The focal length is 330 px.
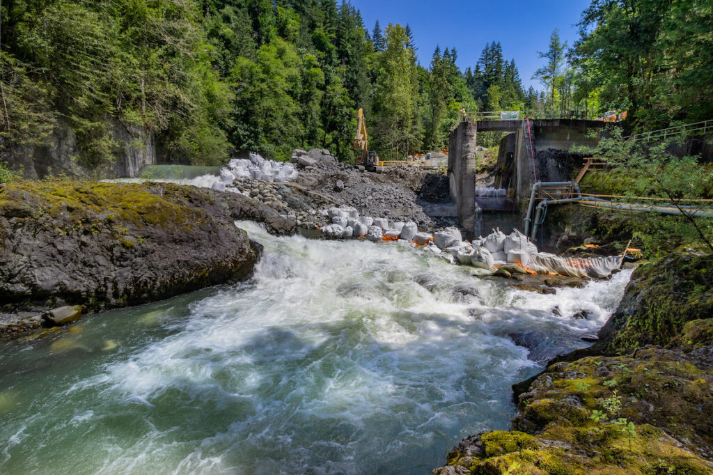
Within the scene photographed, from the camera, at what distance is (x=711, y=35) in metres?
9.48

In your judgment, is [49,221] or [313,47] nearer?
[49,221]

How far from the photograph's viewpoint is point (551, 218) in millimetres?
12719

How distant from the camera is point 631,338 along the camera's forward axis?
4191 millimetres

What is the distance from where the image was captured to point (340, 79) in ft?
118

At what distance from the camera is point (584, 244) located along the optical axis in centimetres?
1050

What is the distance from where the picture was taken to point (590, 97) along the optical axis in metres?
30.2

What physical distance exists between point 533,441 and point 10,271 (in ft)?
24.5

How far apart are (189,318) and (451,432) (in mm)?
4882

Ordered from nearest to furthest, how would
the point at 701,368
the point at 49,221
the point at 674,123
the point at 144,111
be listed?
the point at 701,368
the point at 49,221
the point at 674,123
the point at 144,111

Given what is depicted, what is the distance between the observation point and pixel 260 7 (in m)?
38.2

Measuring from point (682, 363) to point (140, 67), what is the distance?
18.9 metres

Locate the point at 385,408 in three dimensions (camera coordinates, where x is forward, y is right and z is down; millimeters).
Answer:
(3895, 337, 1993)

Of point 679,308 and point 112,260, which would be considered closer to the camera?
point 679,308

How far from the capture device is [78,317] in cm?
588

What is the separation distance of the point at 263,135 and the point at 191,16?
11310mm

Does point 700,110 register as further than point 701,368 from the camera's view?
Yes

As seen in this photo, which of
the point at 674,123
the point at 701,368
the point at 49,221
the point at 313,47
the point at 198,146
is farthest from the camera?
the point at 313,47

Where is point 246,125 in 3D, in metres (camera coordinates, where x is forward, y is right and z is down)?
(27.48, -9.02, -9.25)

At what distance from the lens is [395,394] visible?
415 cm

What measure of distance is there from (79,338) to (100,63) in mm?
10914

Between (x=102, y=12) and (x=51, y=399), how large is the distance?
47.0ft

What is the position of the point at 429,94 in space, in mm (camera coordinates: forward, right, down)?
(44219, 9633, -18944)
